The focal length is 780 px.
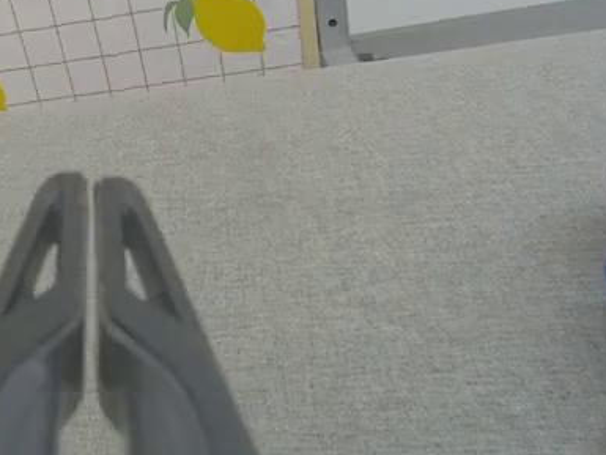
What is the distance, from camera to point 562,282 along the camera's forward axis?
0.961 feet

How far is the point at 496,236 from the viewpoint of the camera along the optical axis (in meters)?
0.314

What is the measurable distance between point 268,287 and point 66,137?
176mm

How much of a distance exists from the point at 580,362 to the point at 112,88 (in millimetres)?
797

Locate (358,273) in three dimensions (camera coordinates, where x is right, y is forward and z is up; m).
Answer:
(0.018, 0.301, -0.016)

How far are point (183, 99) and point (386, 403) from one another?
24.5 centimetres

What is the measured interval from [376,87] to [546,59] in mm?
86

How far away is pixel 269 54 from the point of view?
96.3 centimetres

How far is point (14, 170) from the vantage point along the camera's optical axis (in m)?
0.383

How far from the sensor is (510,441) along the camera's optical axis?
0.244 metres

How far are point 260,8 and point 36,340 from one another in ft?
2.968

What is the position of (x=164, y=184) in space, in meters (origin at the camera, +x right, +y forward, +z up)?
(-0.062, 0.359, 0.019)

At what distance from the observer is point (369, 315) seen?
0.928 ft

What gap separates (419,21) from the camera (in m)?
1.166

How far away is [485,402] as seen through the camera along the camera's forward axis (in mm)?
254

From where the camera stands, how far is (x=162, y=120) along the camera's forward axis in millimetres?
421

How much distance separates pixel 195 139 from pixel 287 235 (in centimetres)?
10.1

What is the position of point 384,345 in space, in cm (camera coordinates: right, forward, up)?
(2.4, 27.2, -3.7)
